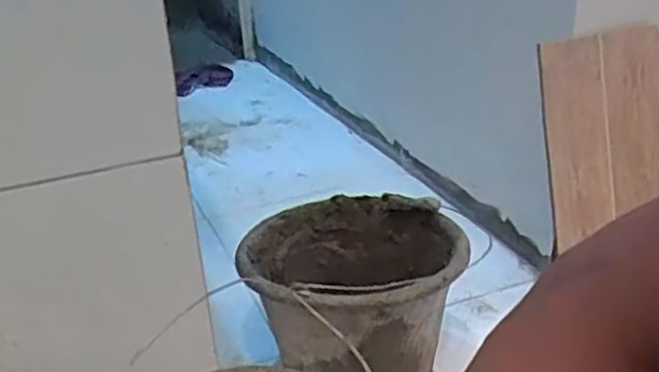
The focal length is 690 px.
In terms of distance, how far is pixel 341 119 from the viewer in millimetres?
1871

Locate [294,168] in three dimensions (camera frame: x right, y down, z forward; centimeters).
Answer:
(-8.0, -4.1, 158.0)

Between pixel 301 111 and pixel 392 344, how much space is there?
117.5 centimetres

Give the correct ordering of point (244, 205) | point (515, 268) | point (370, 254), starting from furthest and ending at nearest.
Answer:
point (244, 205)
point (515, 268)
point (370, 254)

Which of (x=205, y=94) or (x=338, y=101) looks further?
(x=205, y=94)

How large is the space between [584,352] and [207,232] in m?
1.133

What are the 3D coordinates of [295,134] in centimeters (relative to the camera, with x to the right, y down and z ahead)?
(-8.6, -13.0, 174.0)

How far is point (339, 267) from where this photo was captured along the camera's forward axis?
0.997 meters

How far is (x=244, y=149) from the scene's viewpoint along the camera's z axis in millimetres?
1751

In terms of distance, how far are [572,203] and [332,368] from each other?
47.2 centimetres

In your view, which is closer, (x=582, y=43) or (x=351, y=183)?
(x=582, y=43)

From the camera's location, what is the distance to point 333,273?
39.35 inches

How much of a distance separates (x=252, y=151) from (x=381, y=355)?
1.005 m

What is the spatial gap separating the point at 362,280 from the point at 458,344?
165 mm

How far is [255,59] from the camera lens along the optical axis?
2.617 metres

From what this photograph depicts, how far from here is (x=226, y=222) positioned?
1383 millimetres

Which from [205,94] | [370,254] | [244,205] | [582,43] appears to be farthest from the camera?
[205,94]

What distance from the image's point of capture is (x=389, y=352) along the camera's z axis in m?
0.802

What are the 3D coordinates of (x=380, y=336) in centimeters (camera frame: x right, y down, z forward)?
(5.9, 17.2, 78.6)

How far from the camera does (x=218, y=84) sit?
2.410m

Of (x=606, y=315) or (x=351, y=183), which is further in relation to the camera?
(x=351, y=183)

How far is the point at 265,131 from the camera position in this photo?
5.987 feet

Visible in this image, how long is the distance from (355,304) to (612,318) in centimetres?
50.2
